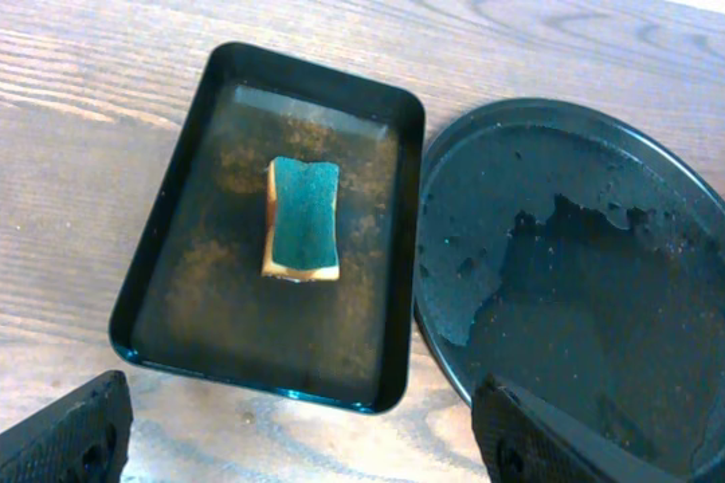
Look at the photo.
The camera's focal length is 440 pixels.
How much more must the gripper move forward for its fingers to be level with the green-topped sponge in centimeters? 20.2
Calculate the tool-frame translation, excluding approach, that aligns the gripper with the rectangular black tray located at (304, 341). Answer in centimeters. 0.1 to the right / 12.7 down
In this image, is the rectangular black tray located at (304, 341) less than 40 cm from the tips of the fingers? yes
